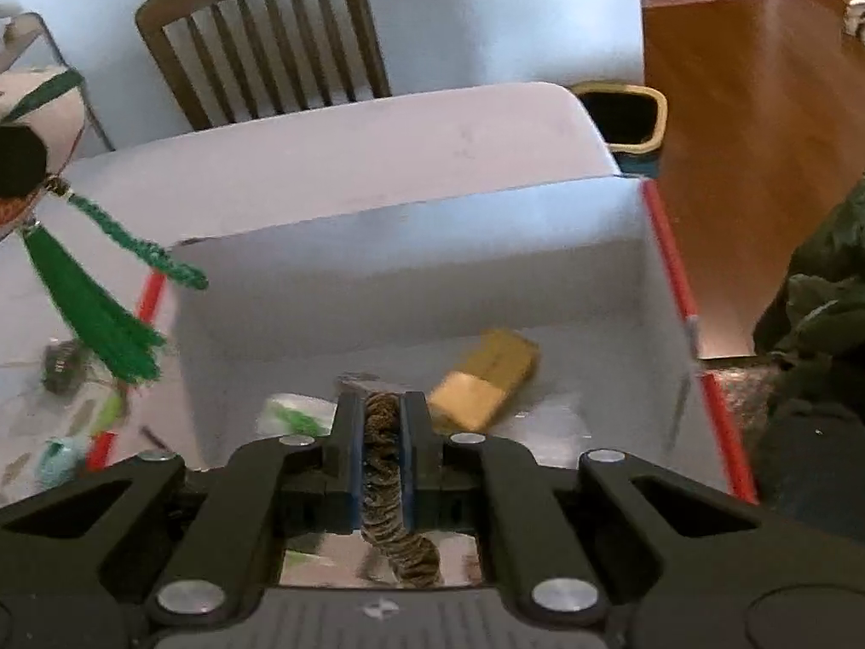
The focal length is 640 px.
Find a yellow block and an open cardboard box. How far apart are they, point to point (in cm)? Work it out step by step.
Yellow block: at (484, 379), depth ~ 32.4 cm
Open cardboard box: at (633, 234), depth ~ 33.2 cm
Difference across the image ~ 11.4 cm
Depth difference = 33.2 - 32.4 = 0.8 cm
Total distance = sqrt(difference across the image**2 + depth difference**2) = sqrt(11.4**2 + 0.8**2) = 11.4 cm
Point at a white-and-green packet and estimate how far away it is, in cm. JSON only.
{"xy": [296, 414], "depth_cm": 28.0}
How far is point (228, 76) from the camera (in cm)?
126.3
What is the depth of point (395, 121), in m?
0.594
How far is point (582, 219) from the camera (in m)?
0.330
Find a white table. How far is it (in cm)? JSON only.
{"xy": [352, 166], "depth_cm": 56.2}
